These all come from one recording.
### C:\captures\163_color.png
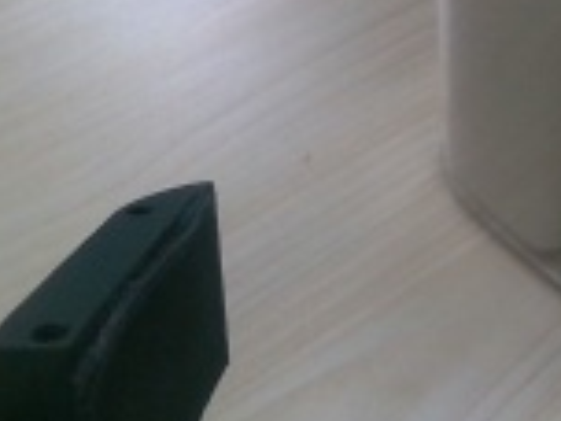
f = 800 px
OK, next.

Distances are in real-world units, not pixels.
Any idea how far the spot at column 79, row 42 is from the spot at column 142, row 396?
27.6 centimeters
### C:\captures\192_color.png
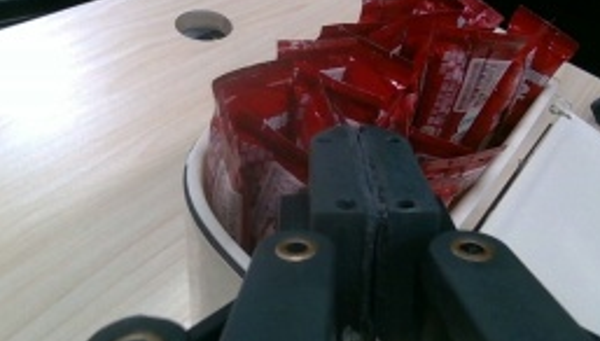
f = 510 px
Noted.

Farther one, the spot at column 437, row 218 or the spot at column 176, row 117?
the spot at column 176, row 117
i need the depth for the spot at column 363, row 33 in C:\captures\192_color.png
16.9 centimeters
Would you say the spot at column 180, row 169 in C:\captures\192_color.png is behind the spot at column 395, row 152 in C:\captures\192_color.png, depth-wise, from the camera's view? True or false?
true
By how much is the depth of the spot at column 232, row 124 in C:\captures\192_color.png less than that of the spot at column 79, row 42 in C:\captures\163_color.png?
20.6 centimeters
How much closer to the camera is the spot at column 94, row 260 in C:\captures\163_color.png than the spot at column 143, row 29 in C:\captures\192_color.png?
33.7 centimeters
